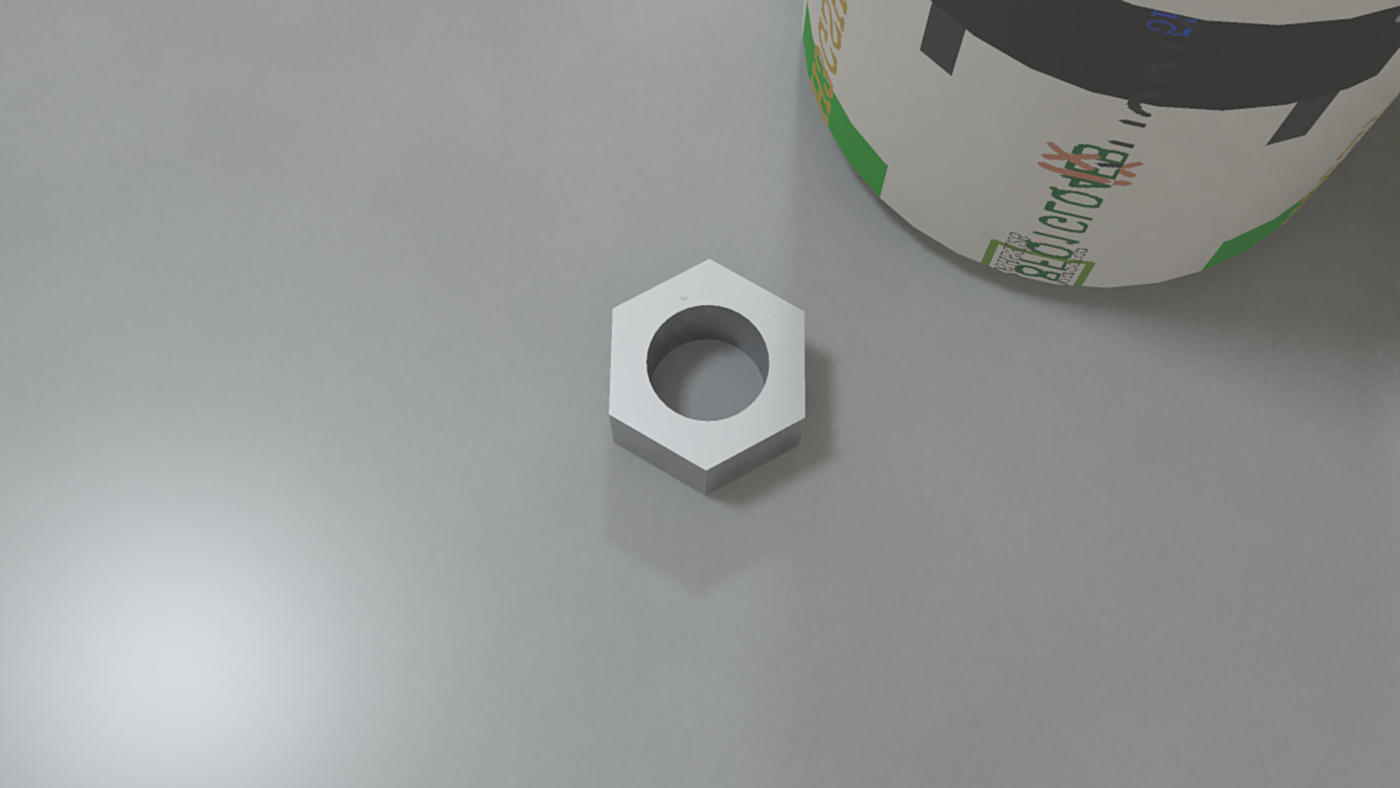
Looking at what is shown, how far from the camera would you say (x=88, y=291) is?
0.759 ft

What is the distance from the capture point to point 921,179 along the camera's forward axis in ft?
0.706

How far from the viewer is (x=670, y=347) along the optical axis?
0.227 meters

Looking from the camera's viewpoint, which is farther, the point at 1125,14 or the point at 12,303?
the point at 12,303

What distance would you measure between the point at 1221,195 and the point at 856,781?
0.087m

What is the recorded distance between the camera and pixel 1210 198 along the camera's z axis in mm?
199

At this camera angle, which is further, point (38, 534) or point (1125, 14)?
point (38, 534)

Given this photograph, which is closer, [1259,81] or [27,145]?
[1259,81]

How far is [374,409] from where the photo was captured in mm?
226

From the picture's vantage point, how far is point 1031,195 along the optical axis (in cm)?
20.3

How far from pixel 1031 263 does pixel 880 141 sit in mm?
27

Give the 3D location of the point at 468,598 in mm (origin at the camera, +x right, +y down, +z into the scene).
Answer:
(-31, 28, 218)

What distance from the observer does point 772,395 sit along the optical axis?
8.36 inches

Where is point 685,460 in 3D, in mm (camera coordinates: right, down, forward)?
(-2, 9, 211)

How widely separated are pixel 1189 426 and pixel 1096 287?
24 millimetres

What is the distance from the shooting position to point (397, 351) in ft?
0.750

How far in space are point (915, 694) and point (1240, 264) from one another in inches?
3.11
